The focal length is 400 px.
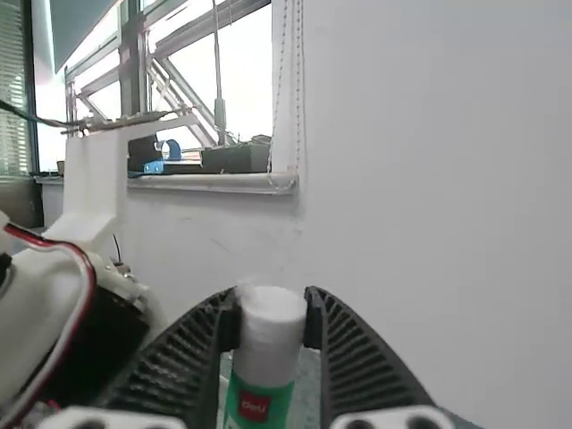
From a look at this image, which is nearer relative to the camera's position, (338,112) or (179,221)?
(338,112)

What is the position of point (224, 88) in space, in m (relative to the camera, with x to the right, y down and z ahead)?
(-0.149, -0.272, 0.864)

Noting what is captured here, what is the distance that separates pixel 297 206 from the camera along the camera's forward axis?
578mm

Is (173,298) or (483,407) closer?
(483,407)

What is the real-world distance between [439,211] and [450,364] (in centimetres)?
16.4

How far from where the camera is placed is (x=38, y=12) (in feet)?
6.124

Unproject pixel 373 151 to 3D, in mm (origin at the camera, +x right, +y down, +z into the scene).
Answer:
(94, -76, 483)

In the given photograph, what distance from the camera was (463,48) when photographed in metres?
0.405

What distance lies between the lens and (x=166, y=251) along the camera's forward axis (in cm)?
85.0

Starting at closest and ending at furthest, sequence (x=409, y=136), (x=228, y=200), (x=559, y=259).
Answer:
(x=559, y=259)
(x=409, y=136)
(x=228, y=200)

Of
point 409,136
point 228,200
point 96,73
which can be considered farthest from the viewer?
point 96,73

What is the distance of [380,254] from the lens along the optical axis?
485 mm

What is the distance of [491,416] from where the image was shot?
0.405m

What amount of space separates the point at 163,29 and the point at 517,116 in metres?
0.969

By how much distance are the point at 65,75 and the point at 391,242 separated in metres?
1.723

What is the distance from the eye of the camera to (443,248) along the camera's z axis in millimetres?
429

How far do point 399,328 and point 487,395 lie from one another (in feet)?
0.359

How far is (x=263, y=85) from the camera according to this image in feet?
2.526

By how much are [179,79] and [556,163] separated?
2.982ft

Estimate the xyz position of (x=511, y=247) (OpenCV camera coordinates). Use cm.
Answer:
(20.5, 3.0, 38.2)

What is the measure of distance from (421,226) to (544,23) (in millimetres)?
219

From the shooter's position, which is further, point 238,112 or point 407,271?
point 238,112

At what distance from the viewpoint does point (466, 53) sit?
0.403 meters
